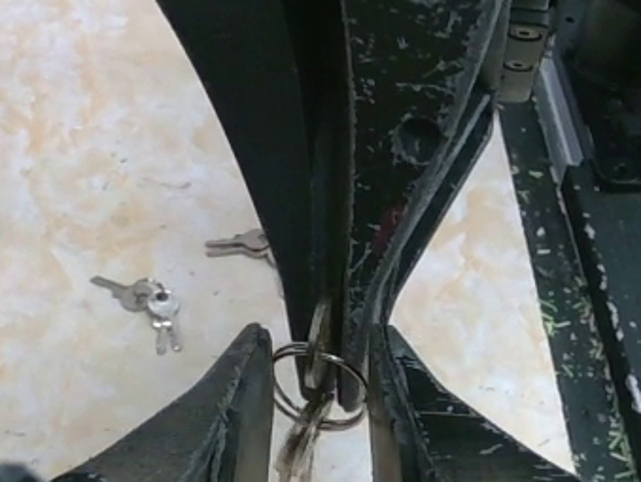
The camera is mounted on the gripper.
- the spot at pixel (42, 426) or the spot at pixel (146, 223) farther away: The spot at pixel (146, 223)
- depth at the spot at pixel (178, 195): 0.390 metres
- the spot at pixel (545, 420) vs the spot at pixel (375, 371) nearer: The spot at pixel (375, 371)
- depth offset the spot at pixel (188, 95) relative to the spot at pixel (626, 390): 0.111 metres
- dist the spot at pixel (545, 420) to the spot at pixel (178, 195): 0.212 metres
